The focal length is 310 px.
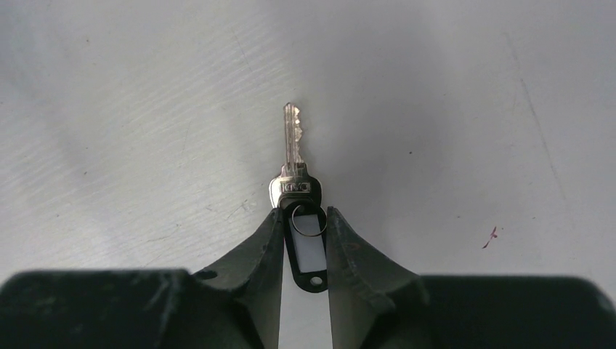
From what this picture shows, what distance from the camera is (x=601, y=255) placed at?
0.149m

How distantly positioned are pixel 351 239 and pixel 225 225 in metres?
0.079

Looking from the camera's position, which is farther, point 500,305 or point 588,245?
point 588,245

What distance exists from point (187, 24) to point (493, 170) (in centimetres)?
15.7

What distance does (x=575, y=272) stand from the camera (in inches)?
5.95

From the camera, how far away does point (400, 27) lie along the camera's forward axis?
0.452 feet

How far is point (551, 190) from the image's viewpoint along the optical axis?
5.73 inches

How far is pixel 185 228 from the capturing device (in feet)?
0.522

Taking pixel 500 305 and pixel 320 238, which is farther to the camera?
pixel 320 238

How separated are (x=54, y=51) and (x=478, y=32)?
197 millimetres

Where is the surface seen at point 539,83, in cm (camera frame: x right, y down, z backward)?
(10.3, -4.2, -13.8)

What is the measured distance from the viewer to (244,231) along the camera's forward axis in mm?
157

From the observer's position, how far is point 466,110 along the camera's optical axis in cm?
14.2

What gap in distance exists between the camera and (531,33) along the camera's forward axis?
13.5cm

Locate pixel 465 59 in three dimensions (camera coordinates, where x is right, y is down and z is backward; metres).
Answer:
(0.070, -0.052, -0.138)

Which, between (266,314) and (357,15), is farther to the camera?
(357,15)

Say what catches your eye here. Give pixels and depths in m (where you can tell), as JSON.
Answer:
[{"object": "small ring", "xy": [300, 212]}, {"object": "black-rimmed white tag", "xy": [308, 252], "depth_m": 0.141}]
